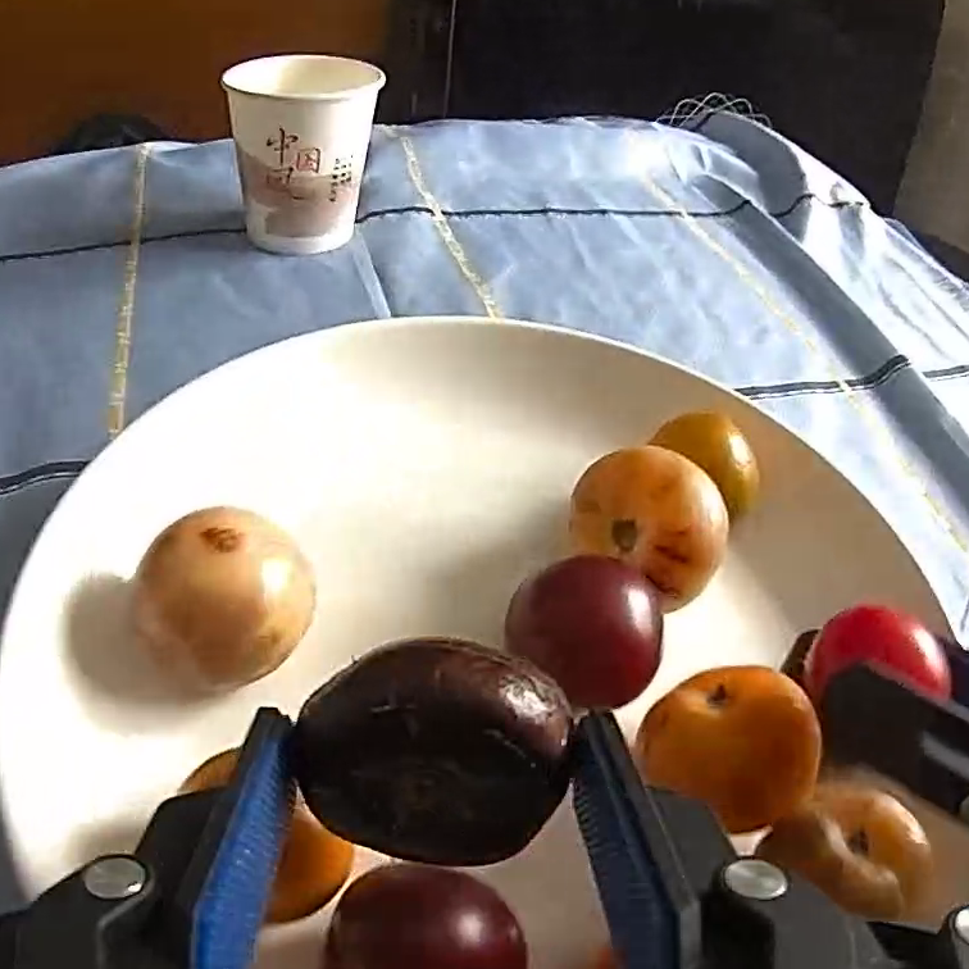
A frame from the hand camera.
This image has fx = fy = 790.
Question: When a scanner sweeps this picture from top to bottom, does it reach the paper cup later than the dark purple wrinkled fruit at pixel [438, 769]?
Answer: no

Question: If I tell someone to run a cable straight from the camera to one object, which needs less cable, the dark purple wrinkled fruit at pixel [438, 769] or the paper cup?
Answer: the dark purple wrinkled fruit

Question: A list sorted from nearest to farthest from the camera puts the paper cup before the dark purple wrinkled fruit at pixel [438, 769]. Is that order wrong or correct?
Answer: wrong

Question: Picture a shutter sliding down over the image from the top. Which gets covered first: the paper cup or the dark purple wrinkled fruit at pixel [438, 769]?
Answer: the paper cup

